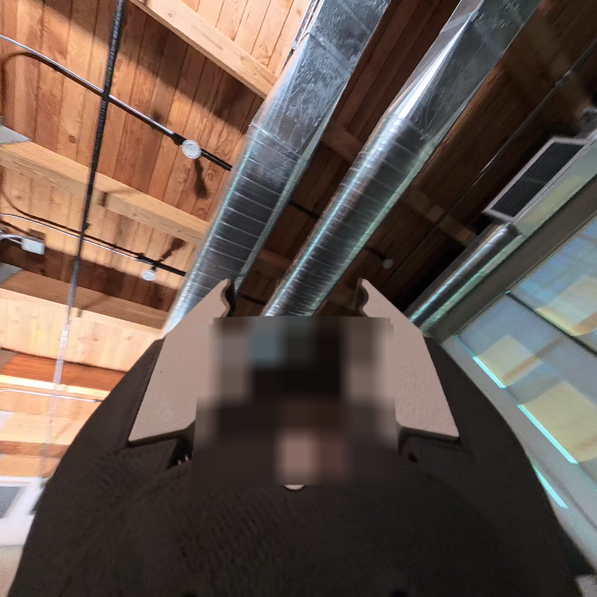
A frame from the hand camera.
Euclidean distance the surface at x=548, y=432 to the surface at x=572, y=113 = 2.71 m
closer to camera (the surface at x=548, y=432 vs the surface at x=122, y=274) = the surface at x=548, y=432
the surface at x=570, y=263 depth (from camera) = 2.38 m
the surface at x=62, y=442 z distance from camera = 3.77 m
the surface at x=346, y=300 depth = 3.02 m
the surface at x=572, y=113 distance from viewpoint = 2.13 m
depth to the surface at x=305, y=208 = 2.54 m
